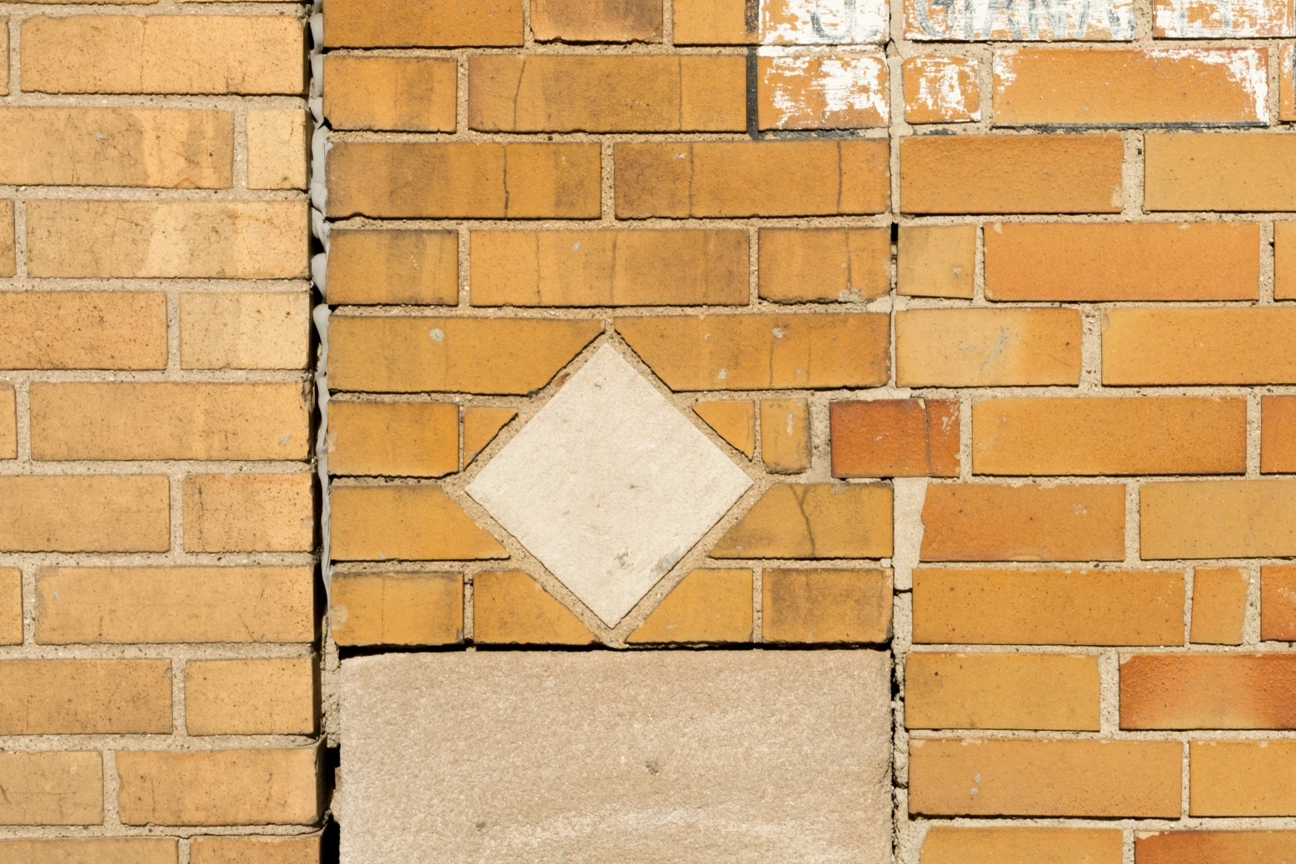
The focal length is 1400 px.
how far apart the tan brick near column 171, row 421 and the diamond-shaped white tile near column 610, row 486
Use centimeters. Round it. about 32 centimeters
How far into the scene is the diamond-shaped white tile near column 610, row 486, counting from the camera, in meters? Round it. about 1.03 meters
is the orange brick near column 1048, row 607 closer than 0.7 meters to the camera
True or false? false
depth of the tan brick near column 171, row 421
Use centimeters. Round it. about 101 centimeters
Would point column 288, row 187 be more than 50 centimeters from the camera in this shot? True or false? true
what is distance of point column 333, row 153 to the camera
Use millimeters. about 1018 millimeters
